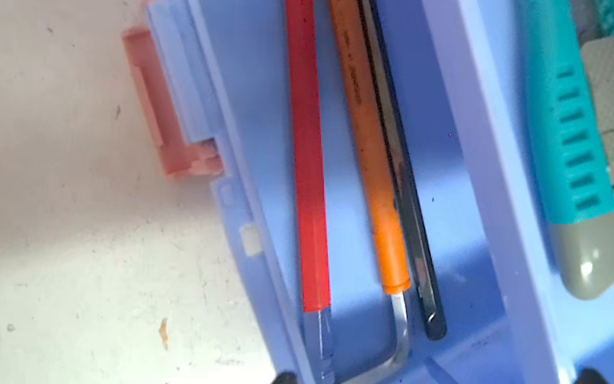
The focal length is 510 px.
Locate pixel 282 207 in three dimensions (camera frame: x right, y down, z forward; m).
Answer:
(-0.007, 0.004, 0.200)

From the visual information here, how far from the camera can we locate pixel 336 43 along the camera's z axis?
7.64 inches

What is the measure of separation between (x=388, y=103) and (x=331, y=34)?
0.034 meters

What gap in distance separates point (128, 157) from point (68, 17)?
1.84 inches

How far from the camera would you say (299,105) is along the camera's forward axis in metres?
0.192

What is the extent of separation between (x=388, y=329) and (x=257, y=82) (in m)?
0.102

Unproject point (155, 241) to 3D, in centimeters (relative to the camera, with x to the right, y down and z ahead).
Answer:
(-4.8, 1.4, 19.6)

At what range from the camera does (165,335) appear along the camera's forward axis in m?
0.199

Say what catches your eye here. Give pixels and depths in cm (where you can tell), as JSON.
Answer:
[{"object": "pink latch", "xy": [163, 92]}, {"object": "teal knife", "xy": [567, 62], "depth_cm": 10.1}]

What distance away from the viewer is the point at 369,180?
198 millimetres

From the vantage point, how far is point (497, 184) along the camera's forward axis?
96 millimetres

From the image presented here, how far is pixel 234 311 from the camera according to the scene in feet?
0.666

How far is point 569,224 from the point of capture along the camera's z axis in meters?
0.107

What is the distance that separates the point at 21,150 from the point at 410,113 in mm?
130

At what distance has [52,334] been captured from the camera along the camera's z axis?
0.193 m
